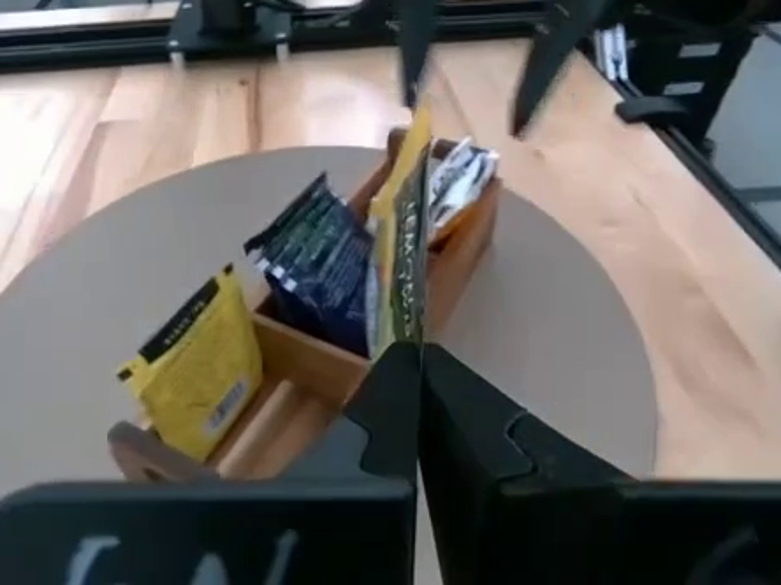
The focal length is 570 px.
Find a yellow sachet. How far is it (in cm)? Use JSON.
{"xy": [194, 371], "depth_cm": 23.3}
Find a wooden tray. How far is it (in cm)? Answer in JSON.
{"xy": [315, 373], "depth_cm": 26.8}
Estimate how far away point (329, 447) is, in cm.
6.7
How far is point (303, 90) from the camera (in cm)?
54.1
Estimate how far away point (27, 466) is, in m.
0.267
